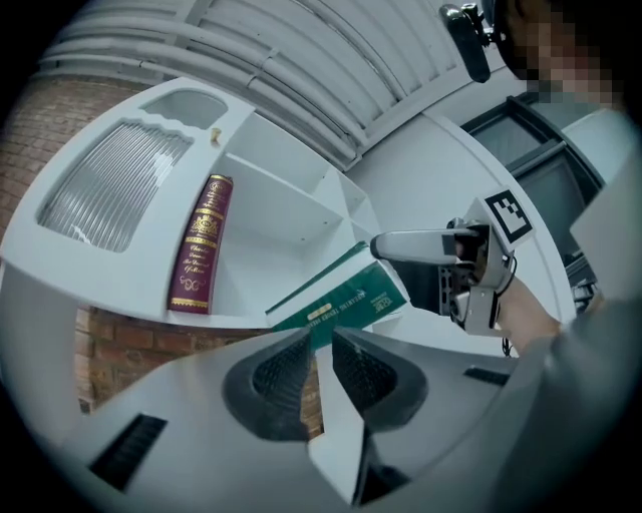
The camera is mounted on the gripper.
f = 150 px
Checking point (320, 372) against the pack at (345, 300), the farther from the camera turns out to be point (320, 372).
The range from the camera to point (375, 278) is 13.3 cm.
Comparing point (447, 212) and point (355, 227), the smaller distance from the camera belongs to point (355, 227).
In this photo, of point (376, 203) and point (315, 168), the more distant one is point (376, 203).
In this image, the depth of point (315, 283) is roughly 16.3 cm.
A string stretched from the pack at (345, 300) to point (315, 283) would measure 3.8 cm.
